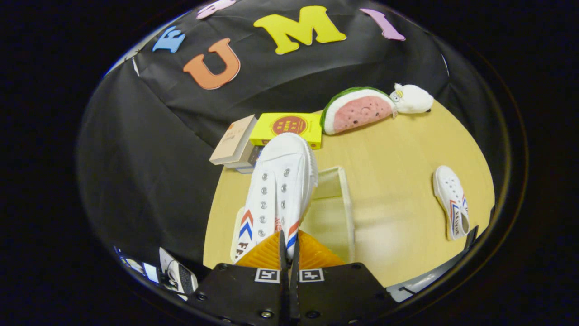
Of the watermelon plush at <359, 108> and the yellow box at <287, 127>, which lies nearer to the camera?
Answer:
the watermelon plush
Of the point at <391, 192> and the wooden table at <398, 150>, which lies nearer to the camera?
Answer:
the point at <391, 192>
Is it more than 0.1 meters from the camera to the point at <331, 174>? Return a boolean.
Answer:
True
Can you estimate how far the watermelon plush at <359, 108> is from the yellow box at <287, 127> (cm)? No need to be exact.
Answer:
I'd say 27 centimeters.
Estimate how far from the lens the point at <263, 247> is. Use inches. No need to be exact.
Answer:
Close to 4 inches.
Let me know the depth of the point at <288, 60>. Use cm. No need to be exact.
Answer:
Around 51 centimeters.
